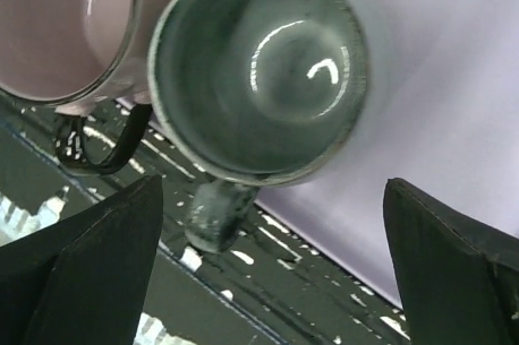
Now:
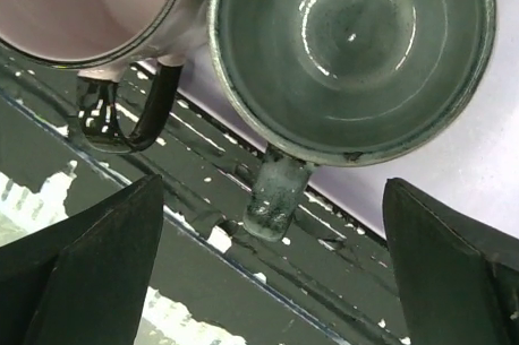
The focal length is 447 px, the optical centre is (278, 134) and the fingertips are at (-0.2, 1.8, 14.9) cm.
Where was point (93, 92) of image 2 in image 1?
[67, 125]
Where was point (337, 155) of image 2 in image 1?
[252, 176]
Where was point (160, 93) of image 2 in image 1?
[133, 127]
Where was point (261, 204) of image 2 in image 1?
[206, 220]
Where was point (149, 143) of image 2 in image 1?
[115, 169]
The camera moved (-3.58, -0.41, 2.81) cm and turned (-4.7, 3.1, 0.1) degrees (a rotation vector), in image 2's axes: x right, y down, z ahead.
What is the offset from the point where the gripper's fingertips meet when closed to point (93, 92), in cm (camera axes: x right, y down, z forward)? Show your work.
Match in image 1: (67, 125)
Lens distortion: small
Corrected for the turn = (67, 125) rotated by (4.7, -3.1, -0.1) degrees = (35, 88)
Disparity in x = 35 - 93 = -58 px
Pixels from centre = 35 - 278 = -243 px
Depth = (focal length * move right - pixels from centre * move ahead) / disparity = (447 * (-3.58) - (-243) * 2.81) / (-58) = (-1600.26 - (-682.83)) / (-58) = -917.43 / (-58) = 15.8 cm
Right of the camera = (x - centre x) * depth / focal length = (93 - 278) * 15.8 / 447 = -6.5 cm
Down from the camera = (y - centre y) * depth / focal length = (92 - 134) * 15.8 / 447 = -1.5 cm
Offset = (right, down, depth) - fingertips = (-6.5, -1.5, 15.8) - (-0.2, 1.8, 14.9) = (-6.3, -3.3, 0.9) cm
If I closed now, would that point be between the fingertips? no
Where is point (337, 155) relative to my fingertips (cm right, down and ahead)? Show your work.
Match in image 1: (252, 176)
Lens distortion: small
Corrected for the turn = (252, 176) rotated by (4.7, -3.1, -0.1) degrees = (228, 139)
Disparity in x = 228 - 337 = -109 px
Pixels from centre = 228 - 278 = -50 px
Depth = (focal length * move right - pixels from centre * move ahead) / disparity = (447 * (-3.58) - (-50) * 2.81) / (-109) = (-1600.26 - (-140.5)) / (-109) = -1459.76 / (-109) = 13.4 cm
Right of the camera = (x - centre x) * depth / focal length = (337 - 278) * 13.4 / 447 = 1.8 cm
Down from the camera = (y - centre y) * depth / focal length = (155 - 134) * 13.4 / 447 = 0.6 cm
Offset = (right, down, depth) - fingertips = (1.8, 0.6, 13.4) - (-0.2, 1.8, 14.9) = (2.0, -1.2, -1.5) cm
If I closed now, would that point be between the fingertips? no
